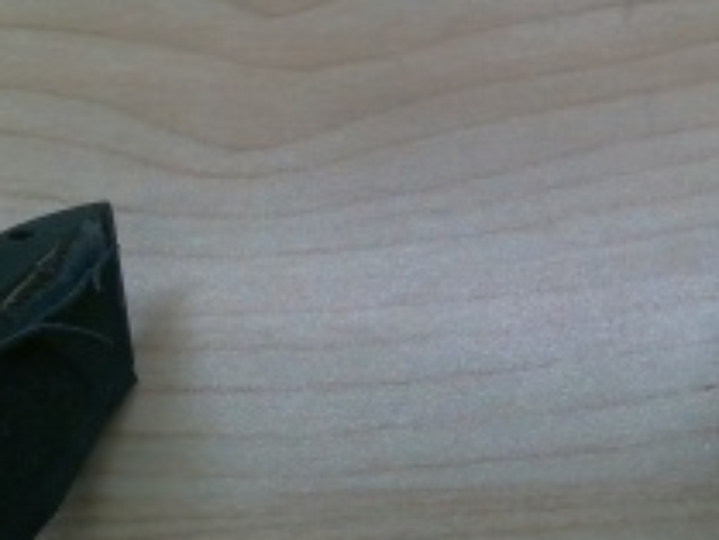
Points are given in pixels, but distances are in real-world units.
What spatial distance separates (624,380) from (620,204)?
0.026 m

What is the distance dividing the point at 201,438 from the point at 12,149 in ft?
0.177

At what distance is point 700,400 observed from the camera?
0.095 m

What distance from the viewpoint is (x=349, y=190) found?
0.356 ft

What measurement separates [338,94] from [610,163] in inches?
1.68

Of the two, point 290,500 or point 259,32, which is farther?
point 259,32

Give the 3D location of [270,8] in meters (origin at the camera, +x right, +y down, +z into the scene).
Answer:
(-0.015, -0.043, 0.122)

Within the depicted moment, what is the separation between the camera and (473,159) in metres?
0.109

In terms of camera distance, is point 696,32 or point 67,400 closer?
point 67,400

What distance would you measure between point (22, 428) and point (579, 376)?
0.065 meters

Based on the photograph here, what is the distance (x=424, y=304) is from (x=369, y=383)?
0.51 inches

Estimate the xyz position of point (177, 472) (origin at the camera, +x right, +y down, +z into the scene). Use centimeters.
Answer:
(-2.2, 2.5, 9.6)

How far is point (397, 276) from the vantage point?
0.339ft

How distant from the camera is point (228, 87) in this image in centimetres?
11.6

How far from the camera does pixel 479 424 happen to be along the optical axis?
0.313 feet

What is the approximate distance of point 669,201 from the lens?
0.344 feet

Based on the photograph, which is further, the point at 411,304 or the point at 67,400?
the point at 411,304

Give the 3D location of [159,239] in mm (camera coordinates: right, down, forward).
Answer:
(-28, -5, 108)

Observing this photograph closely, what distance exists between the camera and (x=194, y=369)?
0.330ft

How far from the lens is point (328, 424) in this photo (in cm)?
9.7

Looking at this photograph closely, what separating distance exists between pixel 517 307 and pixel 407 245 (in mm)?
18
